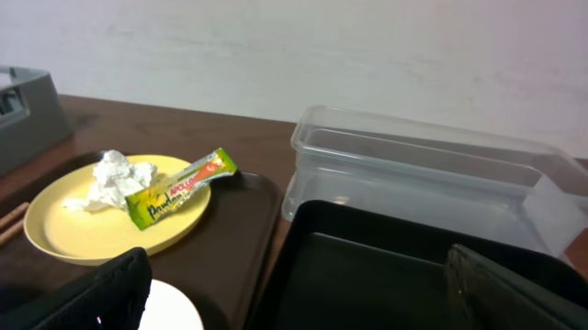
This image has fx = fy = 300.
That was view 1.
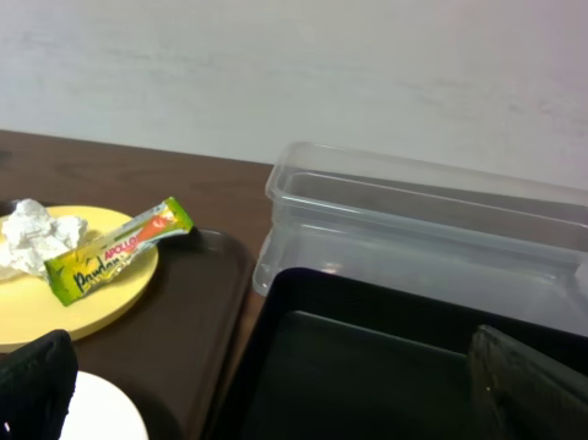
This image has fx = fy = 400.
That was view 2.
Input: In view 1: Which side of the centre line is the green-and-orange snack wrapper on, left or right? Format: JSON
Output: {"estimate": "left"}
